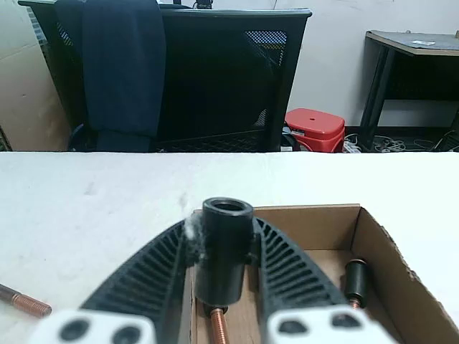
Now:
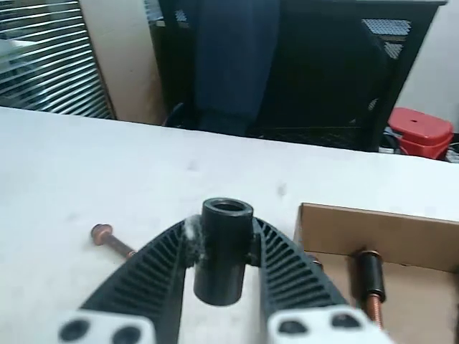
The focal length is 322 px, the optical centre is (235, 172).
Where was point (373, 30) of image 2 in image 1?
[255, 40]
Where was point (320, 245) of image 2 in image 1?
hidden
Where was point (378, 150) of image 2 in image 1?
[279, 149]
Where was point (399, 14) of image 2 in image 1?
[274, 26]
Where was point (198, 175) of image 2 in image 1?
[96, 199]
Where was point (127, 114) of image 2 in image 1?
[23, 143]
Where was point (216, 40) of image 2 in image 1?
[103, 58]
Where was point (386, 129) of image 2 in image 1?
[284, 129]
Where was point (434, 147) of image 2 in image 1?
[332, 141]
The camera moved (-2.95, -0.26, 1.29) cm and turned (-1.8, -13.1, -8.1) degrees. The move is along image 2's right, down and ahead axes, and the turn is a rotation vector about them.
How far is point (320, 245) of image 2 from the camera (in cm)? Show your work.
Match in image 1: hidden, so can't triangulate
Depth ≈ 29.2 cm
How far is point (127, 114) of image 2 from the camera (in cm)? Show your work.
Match in image 1: (23, 143)
Lens distortion: small
Corrected for the turn = (23, 143) rotated by (1.8, 13.1, 8.1) degrees = (121, 115)
Parallax in x = 121 - 127 = -6 px, too small to triangulate
Depth ≈ 162.5 cm
